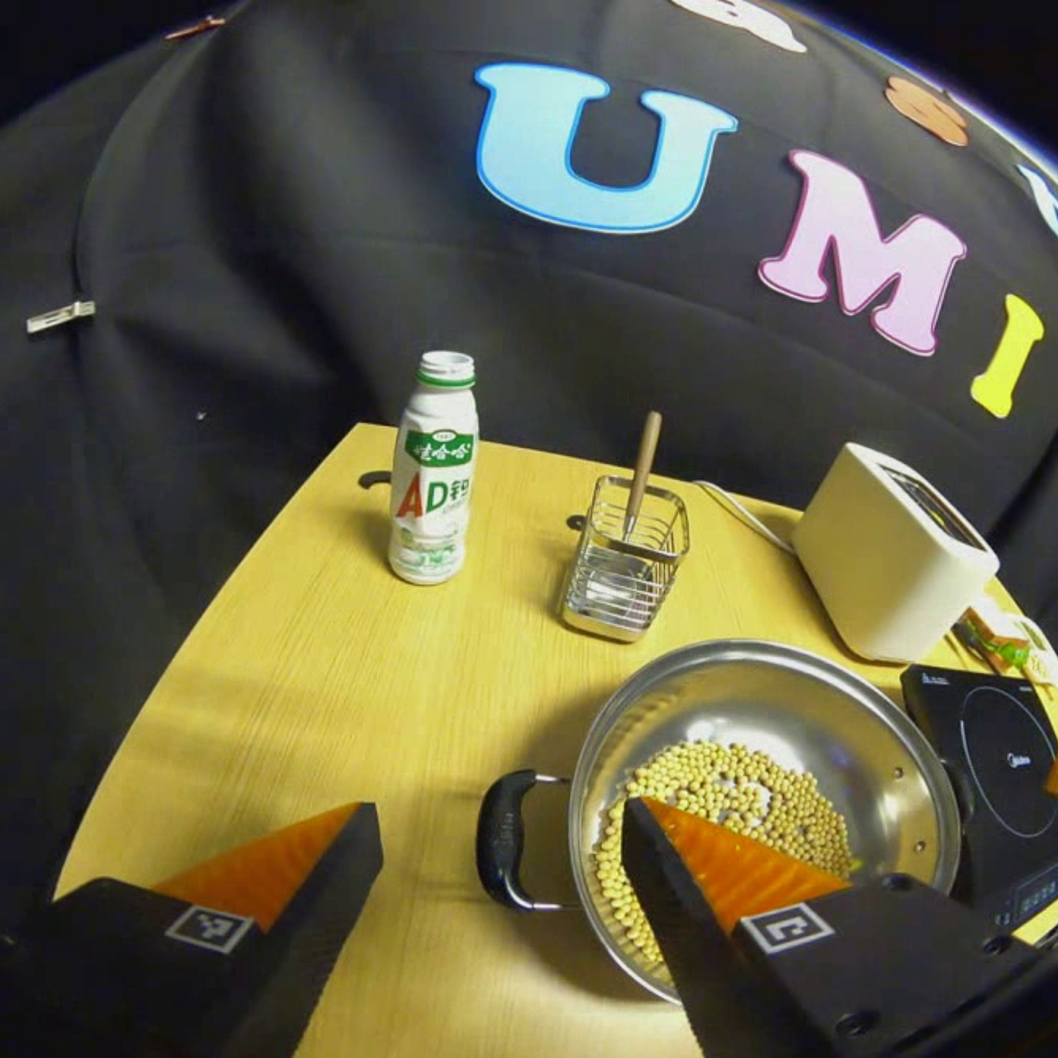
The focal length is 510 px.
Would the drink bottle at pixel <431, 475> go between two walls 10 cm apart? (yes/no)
Yes.
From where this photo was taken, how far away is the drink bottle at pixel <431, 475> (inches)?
13.4 in.
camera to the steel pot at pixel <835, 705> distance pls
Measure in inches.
11.5 in.
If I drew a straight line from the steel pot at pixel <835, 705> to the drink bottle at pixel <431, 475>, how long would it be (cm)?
34.0 cm.
